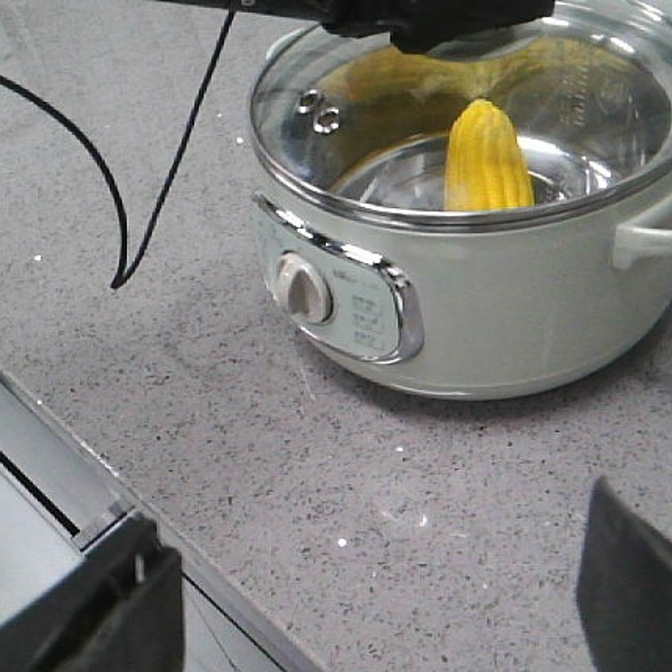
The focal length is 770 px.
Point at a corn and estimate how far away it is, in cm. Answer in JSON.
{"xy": [487, 179], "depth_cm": 42.0}
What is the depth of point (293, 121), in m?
0.44
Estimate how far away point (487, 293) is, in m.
0.35
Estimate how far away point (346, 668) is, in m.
0.34
